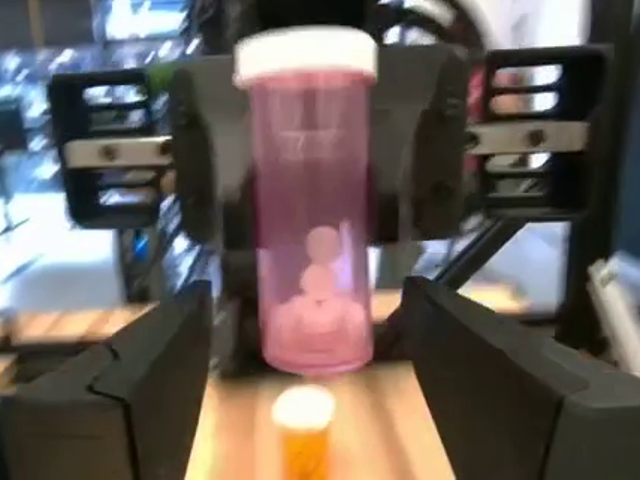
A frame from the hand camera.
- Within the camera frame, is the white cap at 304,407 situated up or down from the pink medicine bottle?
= down
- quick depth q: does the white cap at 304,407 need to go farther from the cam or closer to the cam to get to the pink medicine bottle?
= closer
